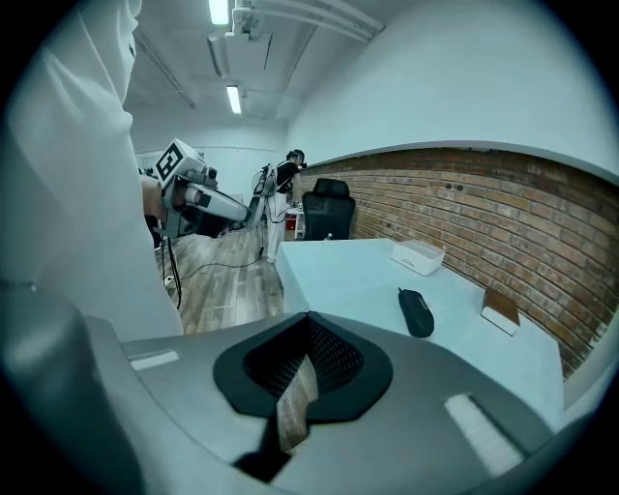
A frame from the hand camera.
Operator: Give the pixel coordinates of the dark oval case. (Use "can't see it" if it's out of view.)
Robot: column 417, row 312
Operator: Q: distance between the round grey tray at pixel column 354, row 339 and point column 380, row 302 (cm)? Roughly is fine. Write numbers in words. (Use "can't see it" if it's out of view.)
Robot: can't see it
